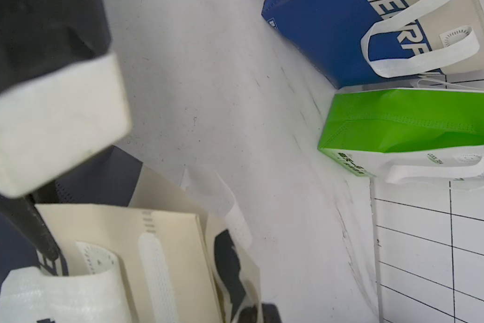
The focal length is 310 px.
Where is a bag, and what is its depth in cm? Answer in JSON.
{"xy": [403, 136], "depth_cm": 41.7}
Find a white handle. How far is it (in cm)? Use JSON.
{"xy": [403, 173], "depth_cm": 41.9}
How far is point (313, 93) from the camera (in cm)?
52.8
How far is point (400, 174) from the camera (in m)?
0.422
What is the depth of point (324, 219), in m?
0.556
